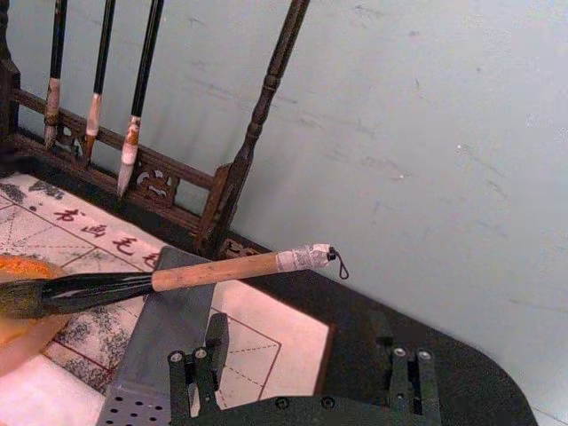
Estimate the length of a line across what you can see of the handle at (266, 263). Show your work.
Actual size ~ 11.3 cm
Edge pixels: (152, 281), (329, 254)
Size in pixels = sqrt((329 - 152)**2 + (281 - 254)**2) = 179 px
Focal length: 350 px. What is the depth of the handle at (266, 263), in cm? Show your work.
Depth = focal length * actual size / size in pixels = 350 * 11.3 / 179 = 22.1 cm
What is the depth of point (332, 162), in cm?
40.3
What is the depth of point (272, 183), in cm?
43.1
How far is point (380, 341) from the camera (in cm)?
14.6
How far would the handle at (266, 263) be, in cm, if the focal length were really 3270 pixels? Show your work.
Depth = focal length * actual size / size in pixels = 3270 * 11.3 / 179 = 206.4 cm
